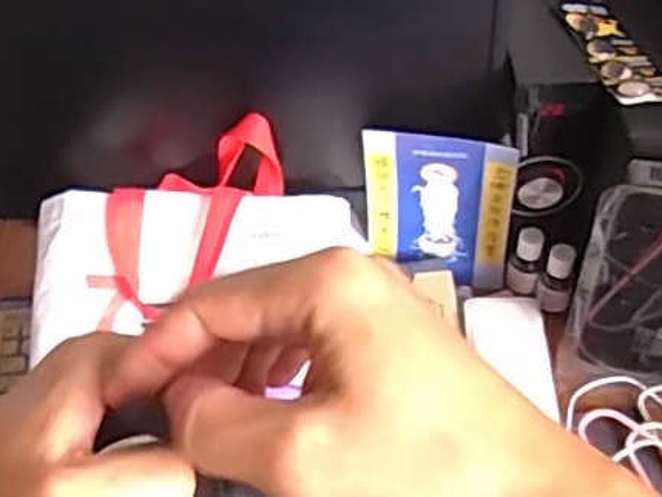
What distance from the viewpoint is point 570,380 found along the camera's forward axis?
2.757 feet

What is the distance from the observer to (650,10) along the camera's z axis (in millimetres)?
814

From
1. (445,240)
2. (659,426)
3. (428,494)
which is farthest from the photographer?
(445,240)

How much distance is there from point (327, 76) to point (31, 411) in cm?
68.7

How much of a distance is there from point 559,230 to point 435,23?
23.3 centimetres

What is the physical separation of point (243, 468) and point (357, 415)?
33mm

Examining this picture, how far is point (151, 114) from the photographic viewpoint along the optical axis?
3.119ft

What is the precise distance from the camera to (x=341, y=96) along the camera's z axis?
36.12 inches

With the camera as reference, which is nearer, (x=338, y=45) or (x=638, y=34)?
(x=638, y=34)

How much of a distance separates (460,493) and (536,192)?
625 mm

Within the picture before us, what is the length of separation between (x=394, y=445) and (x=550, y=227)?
657 millimetres

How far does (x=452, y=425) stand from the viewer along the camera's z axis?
0.230m

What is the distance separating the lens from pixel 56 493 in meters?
0.246

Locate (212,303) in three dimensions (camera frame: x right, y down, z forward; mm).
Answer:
(-35, 16, 260)

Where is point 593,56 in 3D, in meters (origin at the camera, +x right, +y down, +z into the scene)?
(0.225, -0.165, 0.753)

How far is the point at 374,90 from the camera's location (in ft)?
2.956

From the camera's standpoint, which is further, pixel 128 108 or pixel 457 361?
pixel 128 108

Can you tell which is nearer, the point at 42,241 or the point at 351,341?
the point at 351,341

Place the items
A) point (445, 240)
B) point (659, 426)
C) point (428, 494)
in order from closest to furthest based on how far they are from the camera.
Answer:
point (428, 494) → point (659, 426) → point (445, 240)

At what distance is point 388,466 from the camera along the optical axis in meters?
0.225

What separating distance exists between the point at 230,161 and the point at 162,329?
0.575 m

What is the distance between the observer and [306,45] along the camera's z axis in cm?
90.3

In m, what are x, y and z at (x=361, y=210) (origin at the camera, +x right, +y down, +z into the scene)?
(0.031, -0.038, 0.882)
